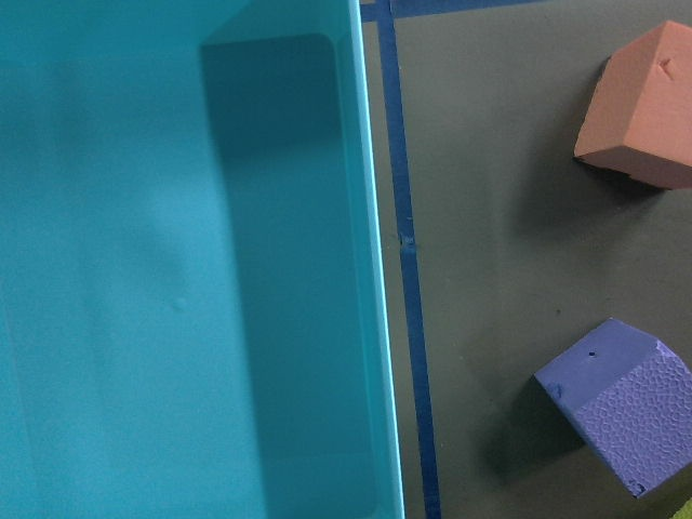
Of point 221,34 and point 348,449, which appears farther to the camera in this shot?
point 348,449

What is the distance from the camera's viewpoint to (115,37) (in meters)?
0.268

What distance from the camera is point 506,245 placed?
30.2cm

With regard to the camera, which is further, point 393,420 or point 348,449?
point 348,449

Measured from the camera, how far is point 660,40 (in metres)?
0.236

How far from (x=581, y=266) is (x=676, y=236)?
5.9 centimetres

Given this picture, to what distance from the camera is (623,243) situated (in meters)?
0.301

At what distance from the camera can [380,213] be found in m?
0.300

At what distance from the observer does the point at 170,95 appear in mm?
292

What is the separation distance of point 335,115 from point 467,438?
0.703ft

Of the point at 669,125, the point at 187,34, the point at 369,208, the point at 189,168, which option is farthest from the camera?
the point at 189,168

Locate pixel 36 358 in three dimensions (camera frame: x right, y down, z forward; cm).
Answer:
(-19.2, 5.9, 31.0)

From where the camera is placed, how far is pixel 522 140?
29.4 centimetres

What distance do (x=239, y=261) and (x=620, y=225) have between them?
0.229 m

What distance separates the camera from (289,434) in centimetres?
31.5

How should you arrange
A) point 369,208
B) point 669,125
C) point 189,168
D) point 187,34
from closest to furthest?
1. point 369,208
2. point 669,125
3. point 187,34
4. point 189,168

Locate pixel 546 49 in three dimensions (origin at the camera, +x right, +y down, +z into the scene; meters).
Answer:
(0.115, -0.123, 0.288)

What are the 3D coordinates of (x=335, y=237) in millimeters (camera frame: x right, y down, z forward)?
(-6, -15, 301)

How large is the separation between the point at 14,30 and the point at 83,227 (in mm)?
108

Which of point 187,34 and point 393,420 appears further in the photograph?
point 187,34

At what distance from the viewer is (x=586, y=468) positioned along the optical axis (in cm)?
31.8

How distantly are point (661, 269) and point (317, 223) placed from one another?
209 mm

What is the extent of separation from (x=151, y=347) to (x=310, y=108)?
6.84 inches
